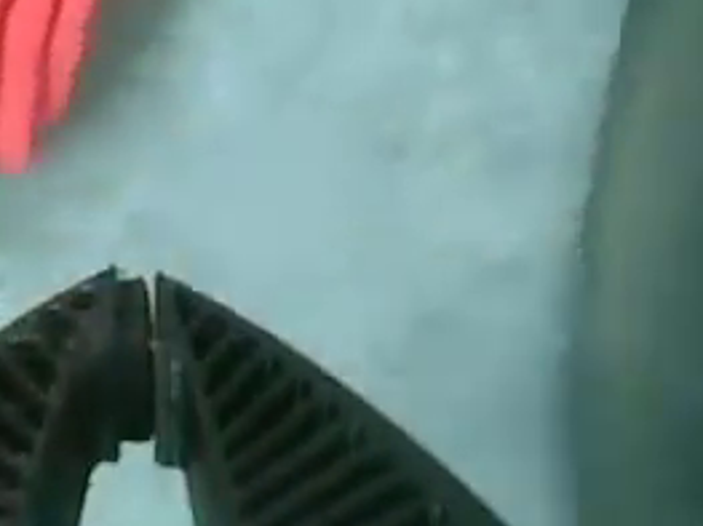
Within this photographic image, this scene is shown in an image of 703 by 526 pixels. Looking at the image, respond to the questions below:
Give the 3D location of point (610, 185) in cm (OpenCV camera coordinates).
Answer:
(4.3, -1.3, 20.8)

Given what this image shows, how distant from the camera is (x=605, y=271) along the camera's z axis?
214 mm

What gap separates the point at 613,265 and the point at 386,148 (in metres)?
0.043

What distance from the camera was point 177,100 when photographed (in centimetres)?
19.9

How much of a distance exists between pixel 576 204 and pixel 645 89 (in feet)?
0.082

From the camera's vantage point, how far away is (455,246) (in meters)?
0.216

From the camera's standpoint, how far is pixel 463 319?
22.3 centimetres

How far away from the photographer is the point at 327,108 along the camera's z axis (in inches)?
7.94

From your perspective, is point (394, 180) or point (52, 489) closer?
point (52, 489)

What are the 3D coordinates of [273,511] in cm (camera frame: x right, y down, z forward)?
(-0.6, 2.0, 9.9)

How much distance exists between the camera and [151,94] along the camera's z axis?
19.9cm

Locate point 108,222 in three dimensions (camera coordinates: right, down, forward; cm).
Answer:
(-4.2, -0.7, 21.0)

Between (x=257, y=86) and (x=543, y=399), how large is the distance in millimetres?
81

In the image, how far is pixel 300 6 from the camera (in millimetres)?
193

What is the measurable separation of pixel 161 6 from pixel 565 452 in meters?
0.114

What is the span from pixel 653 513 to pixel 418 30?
98mm

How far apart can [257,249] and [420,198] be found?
0.097ft

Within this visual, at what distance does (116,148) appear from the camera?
203mm

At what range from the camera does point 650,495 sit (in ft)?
0.744
